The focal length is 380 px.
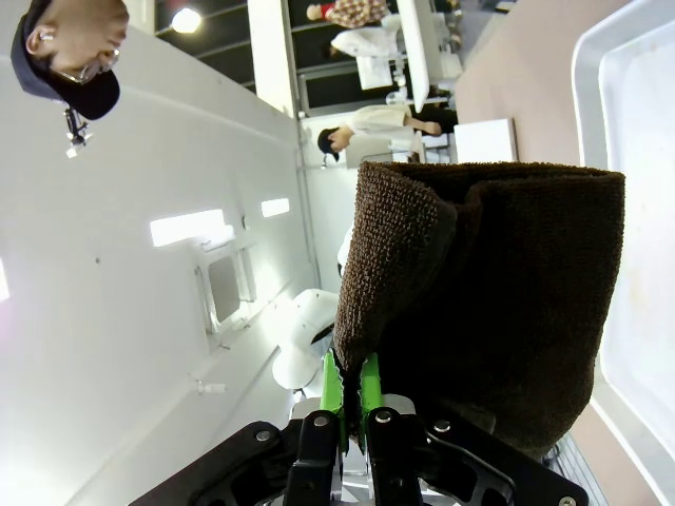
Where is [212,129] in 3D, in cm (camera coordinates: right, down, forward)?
(-115.6, -123.5, 332.1)

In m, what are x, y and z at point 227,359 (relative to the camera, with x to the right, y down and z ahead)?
(-0.918, 0.826, 3.077)

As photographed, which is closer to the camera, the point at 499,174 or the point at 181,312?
the point at 499,174

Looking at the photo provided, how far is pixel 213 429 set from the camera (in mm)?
2696

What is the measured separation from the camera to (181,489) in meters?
0.074

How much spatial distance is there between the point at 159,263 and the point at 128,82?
50.57 inches

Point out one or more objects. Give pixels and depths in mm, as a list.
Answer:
- tray [633, 158]: 255 mm
- cloth [496, 296]: 128 mm

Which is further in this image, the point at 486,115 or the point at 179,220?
the point at 179,220

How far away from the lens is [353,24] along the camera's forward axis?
142.90 inches

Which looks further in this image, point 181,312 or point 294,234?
point 294,234

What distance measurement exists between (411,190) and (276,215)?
4596 millimetres

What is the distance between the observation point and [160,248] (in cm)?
245.9

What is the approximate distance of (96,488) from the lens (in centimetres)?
150.0

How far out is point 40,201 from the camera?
1502mm

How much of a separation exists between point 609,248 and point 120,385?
2342mm

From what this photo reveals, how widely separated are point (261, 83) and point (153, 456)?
15.879 ft

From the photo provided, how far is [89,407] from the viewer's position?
5.345 ft

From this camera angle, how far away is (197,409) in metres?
2.563
